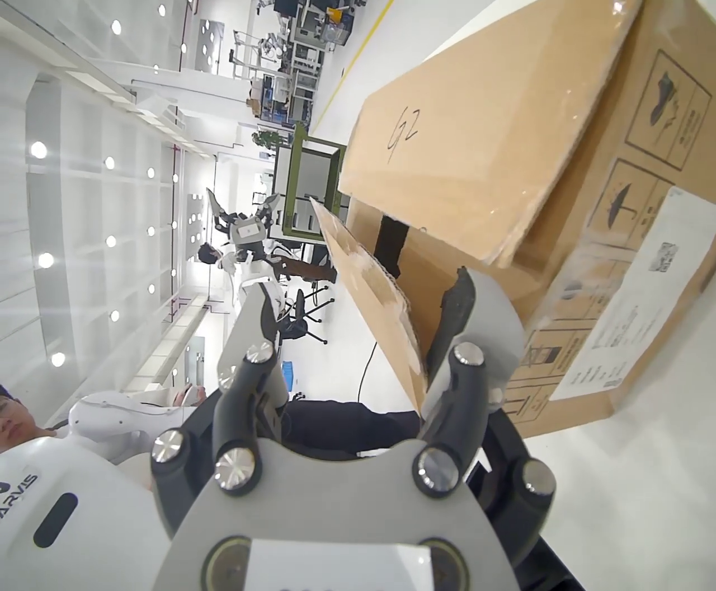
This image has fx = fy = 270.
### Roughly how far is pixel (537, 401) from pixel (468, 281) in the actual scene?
4.5 inches

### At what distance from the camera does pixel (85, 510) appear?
12.2 inches

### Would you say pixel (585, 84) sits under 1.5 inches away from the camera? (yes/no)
No

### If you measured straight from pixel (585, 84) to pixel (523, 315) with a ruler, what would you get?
3.6 inches

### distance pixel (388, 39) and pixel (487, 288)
120.1 inches

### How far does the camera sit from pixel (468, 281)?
4.0 inches

